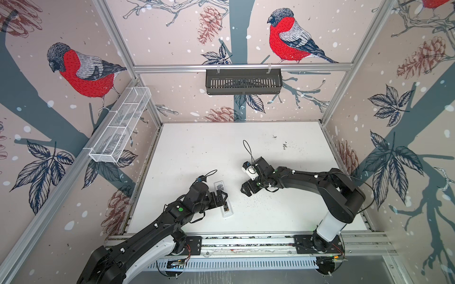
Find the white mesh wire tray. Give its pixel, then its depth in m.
(108, 147), 0.722 m
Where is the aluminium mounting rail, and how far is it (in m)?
(371, 244), 0.750 m
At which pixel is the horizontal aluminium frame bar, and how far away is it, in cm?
(334, 68), 95.9 cm
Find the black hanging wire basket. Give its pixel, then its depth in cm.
(218, 81), 97.9 cm
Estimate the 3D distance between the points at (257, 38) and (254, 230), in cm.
94.1
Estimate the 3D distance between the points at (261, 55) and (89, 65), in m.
0.800
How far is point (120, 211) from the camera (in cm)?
86.7
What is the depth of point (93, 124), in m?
0.723
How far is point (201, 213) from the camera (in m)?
0.705
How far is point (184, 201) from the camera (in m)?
0.645
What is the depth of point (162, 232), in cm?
52.8
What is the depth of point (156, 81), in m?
1.045
